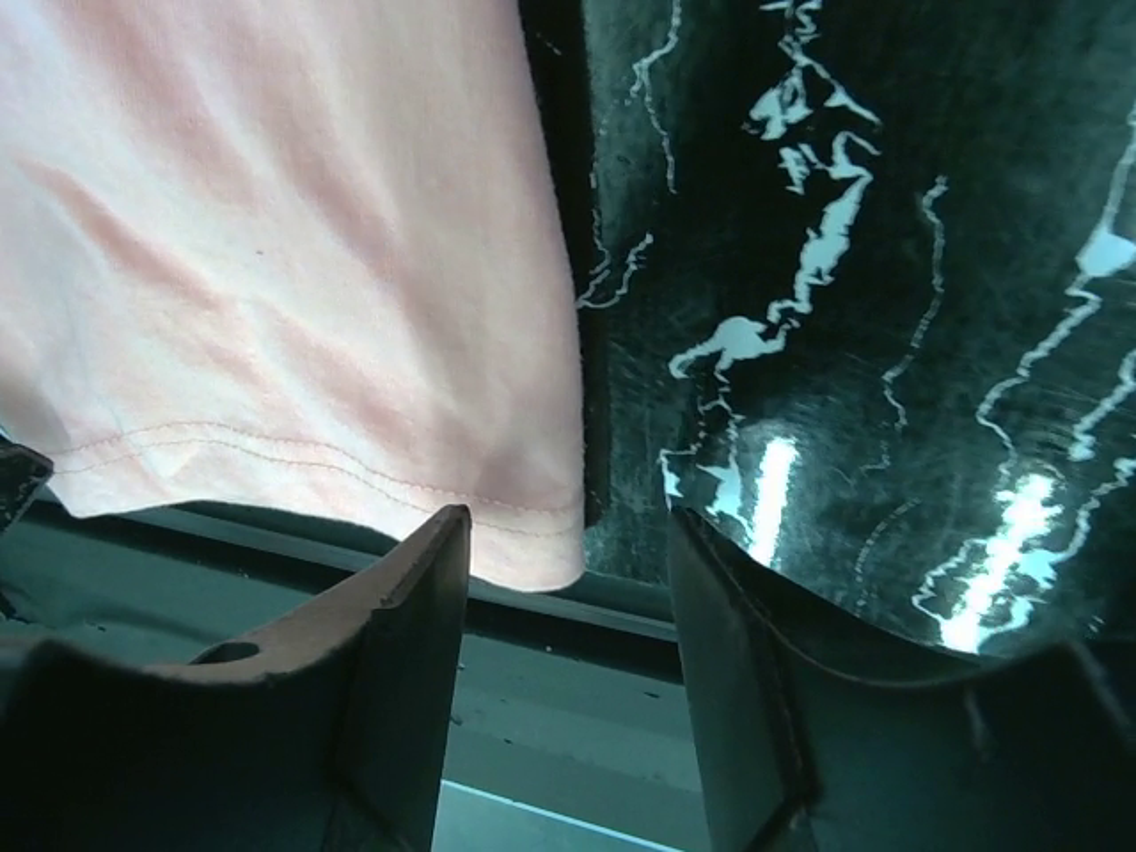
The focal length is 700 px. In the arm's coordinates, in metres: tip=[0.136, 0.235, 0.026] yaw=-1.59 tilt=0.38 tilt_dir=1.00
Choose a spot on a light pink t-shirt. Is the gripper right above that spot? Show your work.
Light pink t-shirt: at (286, 288)
Going straight down, the gripper lands at: (578, 500)
Gap right in the picture ≈ -0.061 m
Gap up in the picture ≈ 0.045 m
Picture right, in the arm's axes = (cos(yaw), sin(yaw)) = (cos(-1.59), sin(-1.59)) = (-0.019, -1.000)
Picture up, in the arm's axes = (-sin(yaw), cos(yaw)) = (1.000, -0.019)
Move = gap right × picture right + gap up × picture up = -0.061 × (-0.019, -1.000) + 0.045 × (1.000, -0.019) = (0.046, 0.060) m
Target = tip + move = (0.136, 0.235) + (0.046, 0.060) = (0.182, 0.295) m
Length of the move = √(0.046² + 0.060²) = 0.076 m
Lined up (within 0.02 m)? 0.076 ≥ 0.02, so no
